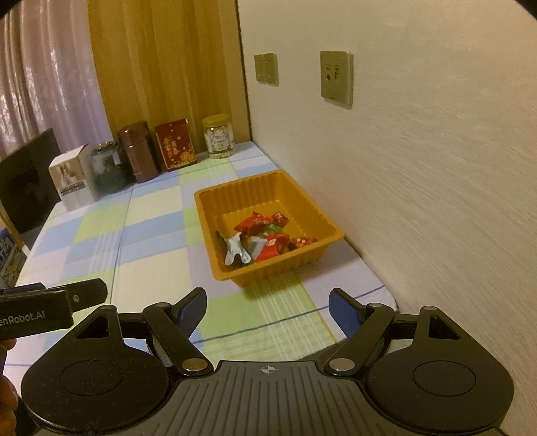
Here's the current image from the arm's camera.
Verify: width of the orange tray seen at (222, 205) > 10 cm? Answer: Yes
